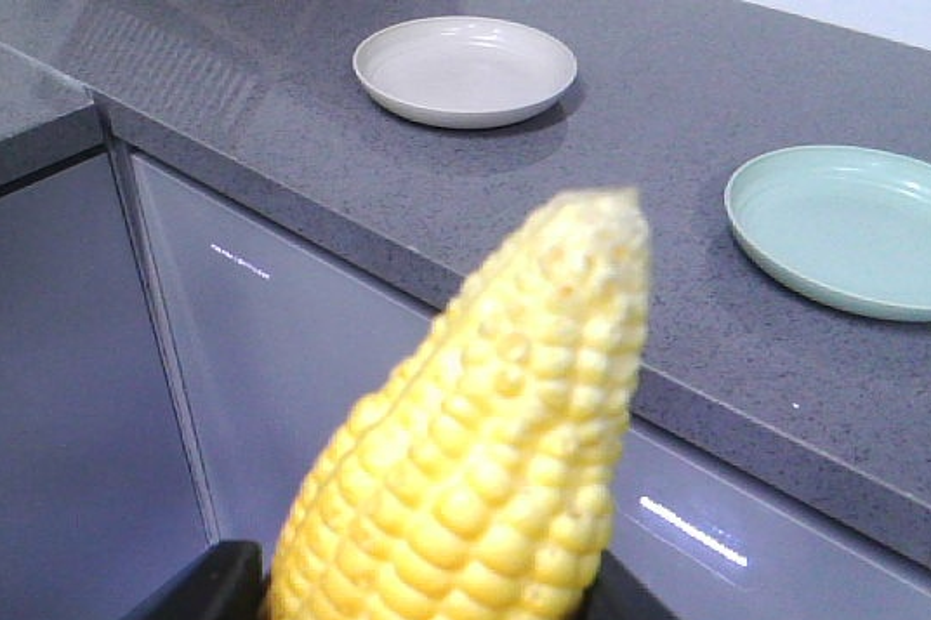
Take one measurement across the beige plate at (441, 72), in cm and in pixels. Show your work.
Physical size ≈ 20.5 cm
Edges: (355, 72), (577, 72)
Size in the image = 577 - 355 = 222 px
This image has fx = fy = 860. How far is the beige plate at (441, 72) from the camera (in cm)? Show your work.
Distance from the camera = focal length · physical size / size in the image = 860 · 20.5 / 222 = 79.4 cm
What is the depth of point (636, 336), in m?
0.095
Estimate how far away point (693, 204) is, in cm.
66.7
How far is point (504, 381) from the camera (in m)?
0.092
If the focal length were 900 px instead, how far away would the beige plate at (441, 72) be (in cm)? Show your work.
Distance from the camera = focal length · physical size / size in the image = 900 · 20.5 / 222 = 83.1 cm
